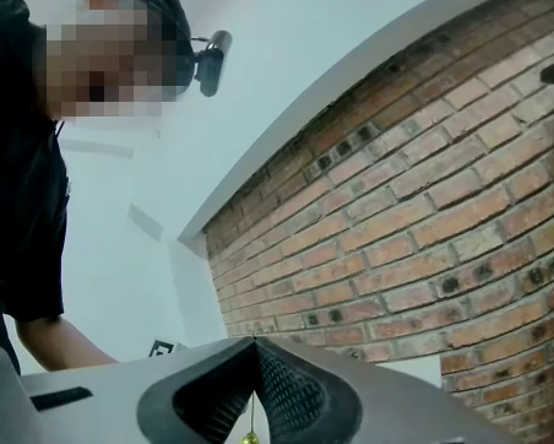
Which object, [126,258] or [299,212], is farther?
[126,258]

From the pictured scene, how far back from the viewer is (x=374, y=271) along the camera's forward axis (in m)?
0.40

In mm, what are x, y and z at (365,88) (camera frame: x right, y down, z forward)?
(243, -367, 439)

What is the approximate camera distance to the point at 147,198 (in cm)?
91.1

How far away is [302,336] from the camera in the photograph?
0.50 meters

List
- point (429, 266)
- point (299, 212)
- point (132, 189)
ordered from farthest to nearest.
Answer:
point (132, 189) > point (299, 212) > point (429, 266)

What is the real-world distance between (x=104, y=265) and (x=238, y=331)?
27.76 inches

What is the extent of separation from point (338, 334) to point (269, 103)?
64.9 centimetres

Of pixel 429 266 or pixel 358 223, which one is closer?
pixel 429 266

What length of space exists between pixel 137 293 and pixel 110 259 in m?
0.22

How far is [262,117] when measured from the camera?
485mm

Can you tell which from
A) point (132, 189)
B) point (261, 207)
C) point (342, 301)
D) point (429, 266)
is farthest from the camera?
point (132, 189)

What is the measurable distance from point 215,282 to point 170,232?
339 mm

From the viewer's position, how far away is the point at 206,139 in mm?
683

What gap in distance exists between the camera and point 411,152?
14.55 inches

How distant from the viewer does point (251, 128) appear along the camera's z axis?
0.51 meters

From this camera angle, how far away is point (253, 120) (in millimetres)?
510

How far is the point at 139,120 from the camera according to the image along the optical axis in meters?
1.12

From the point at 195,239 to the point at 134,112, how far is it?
3.919 feet

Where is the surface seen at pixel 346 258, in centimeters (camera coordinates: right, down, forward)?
(17.7, 8.8, 45.0)

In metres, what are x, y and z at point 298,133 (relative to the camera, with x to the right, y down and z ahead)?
(0.070, -0.286, 0.580)

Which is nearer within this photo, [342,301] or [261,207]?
[342,301]

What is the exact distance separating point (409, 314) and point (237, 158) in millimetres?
606
